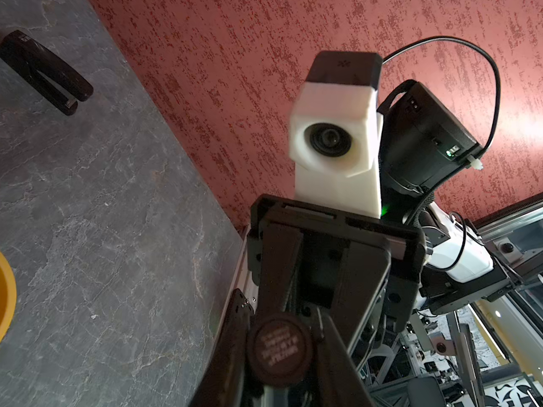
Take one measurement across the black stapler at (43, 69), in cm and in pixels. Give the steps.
Actual size: about 5.1 cm
Edge pixels: (30, 85), (56, 55)
Size in pixels = sqrt((56 - 30)^2 + (85 - 55)^2) = 40 px
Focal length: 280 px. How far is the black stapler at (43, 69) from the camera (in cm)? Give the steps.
Distance = focal length * actual size / size in pixels = 280 * 5.1 / 40 = 35.7 cm
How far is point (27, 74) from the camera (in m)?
0.366
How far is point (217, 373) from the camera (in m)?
0.068
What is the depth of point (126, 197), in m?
0.441
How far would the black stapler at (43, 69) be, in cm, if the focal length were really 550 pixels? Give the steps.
Distance = focal length * actual size / size in pixels = 550 * 5.1 / 40 = 70.1 cm
